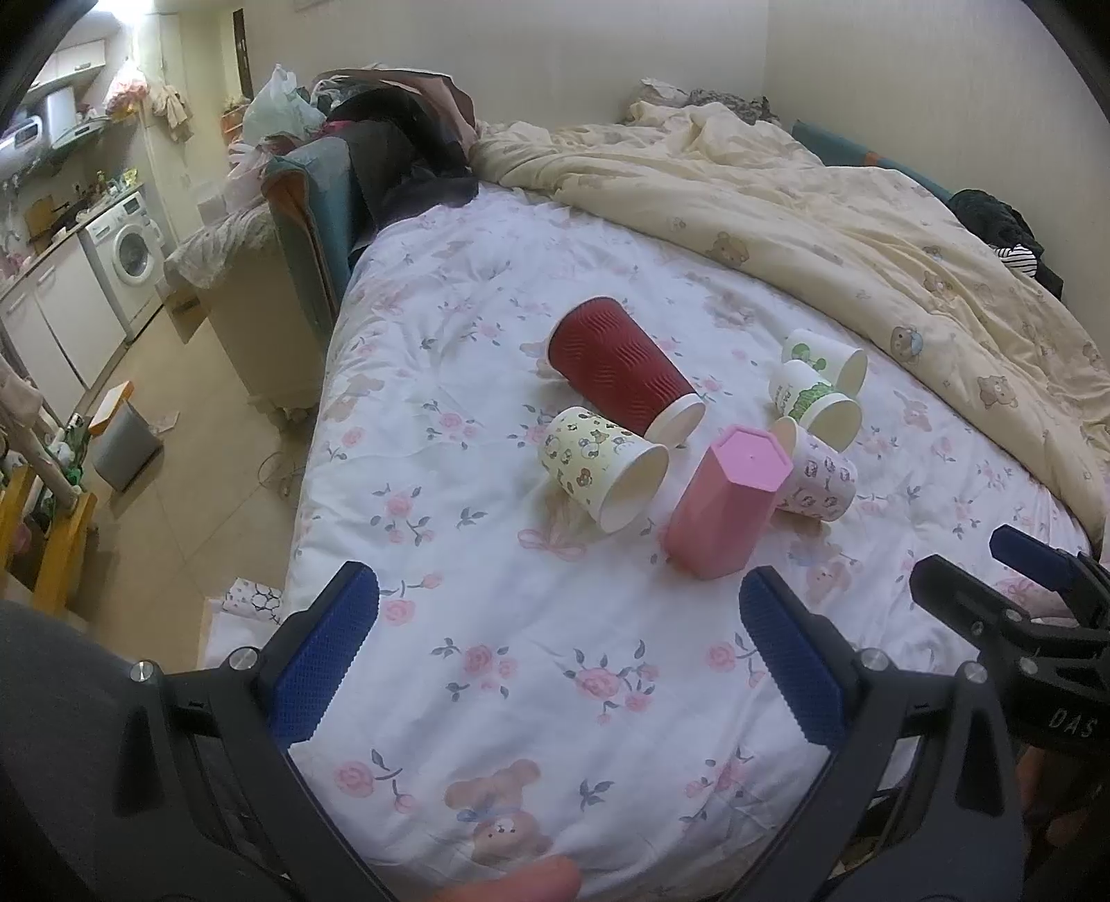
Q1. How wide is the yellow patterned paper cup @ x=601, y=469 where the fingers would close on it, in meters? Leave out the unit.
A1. 0.06

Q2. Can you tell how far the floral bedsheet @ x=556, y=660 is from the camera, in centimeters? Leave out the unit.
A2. 23

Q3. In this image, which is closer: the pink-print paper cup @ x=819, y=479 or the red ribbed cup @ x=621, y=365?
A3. pink-print paper cup

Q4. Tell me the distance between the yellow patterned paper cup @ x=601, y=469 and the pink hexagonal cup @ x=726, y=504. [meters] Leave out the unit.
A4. 0.08

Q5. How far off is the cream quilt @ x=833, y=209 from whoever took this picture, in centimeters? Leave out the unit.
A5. 65

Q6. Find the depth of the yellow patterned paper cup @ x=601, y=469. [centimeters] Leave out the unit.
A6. 26

